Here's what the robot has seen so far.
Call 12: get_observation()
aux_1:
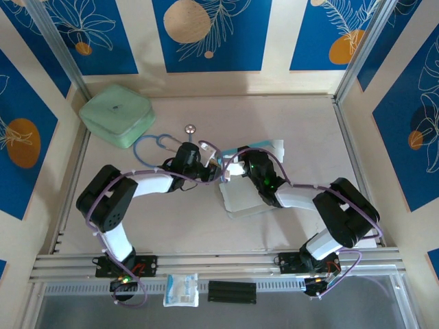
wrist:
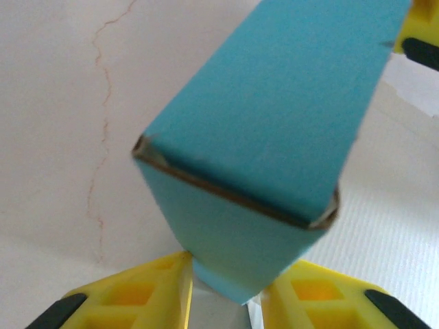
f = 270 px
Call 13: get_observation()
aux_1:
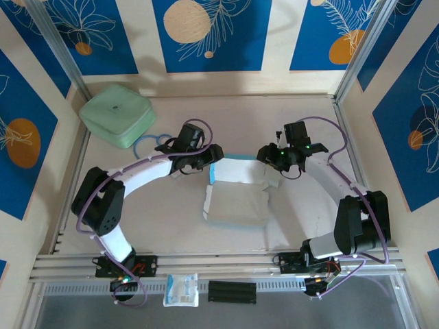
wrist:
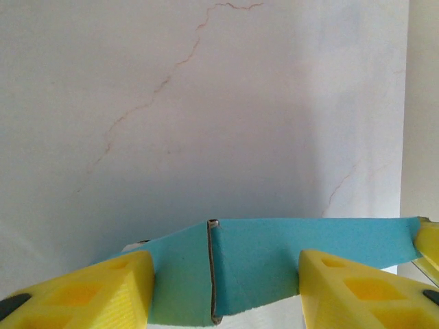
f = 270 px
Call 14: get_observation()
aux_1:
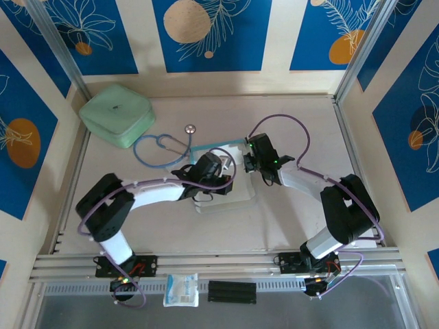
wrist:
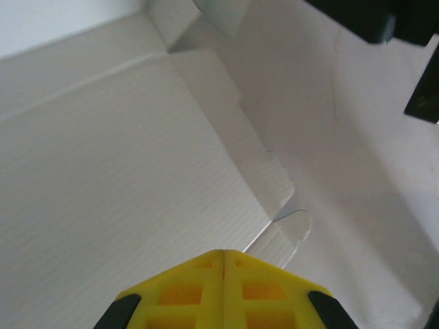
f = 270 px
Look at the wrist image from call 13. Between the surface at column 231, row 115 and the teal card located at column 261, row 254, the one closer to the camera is the teal card located at column 261, row 254.
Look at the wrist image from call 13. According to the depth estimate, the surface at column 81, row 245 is 16.3 cm from the camera.
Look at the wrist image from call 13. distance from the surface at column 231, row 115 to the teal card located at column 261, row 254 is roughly 16.2 cm
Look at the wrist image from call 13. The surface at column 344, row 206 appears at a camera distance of 37.3 cm.
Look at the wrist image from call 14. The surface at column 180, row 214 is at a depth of 15.6 cm.
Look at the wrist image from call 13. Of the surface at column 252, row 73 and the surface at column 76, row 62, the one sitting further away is the surface at column 252, row 73.
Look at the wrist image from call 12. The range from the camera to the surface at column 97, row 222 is 14.6 cm.
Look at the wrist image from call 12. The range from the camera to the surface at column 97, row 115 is 17.4 cm.
